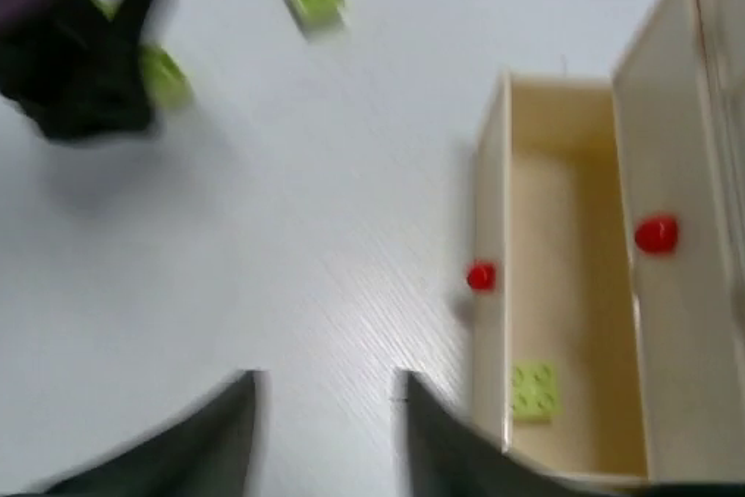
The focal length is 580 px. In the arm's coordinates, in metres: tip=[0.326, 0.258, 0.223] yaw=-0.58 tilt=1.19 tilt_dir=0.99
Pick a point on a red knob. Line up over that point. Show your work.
Red knob: at (656, 235)
Where the gripper would land: (344, 452)
Error right in the picture: about 0.139 m
Error up in the picture: about 0.083 m
Picture right, in the arm's axes = (cos(yaw), sin(yaw)) = (cos(-0.58), sin(-0.58)) = (0.836, -0.548)
Picture up, in the arm's axes = (-sin(yaw), cos(yaw)) = (0.548, 0.836)
Move = error right * picture right + error up * picture up = 0.139 * (0.836, -0.548) + 0.083 * (0.548, 0.836) = (0.162, -0.007) m
New position = tip + move = (0.326, 0.258) + (0.162, -0.007) = (0.488, 0.251) m
Distance to move = sqrt(0.162^2 + (-0.007)^2) = 0.162 m
Lined up before moving (within 0.02 m)? 0.162 >= 0.02, so no
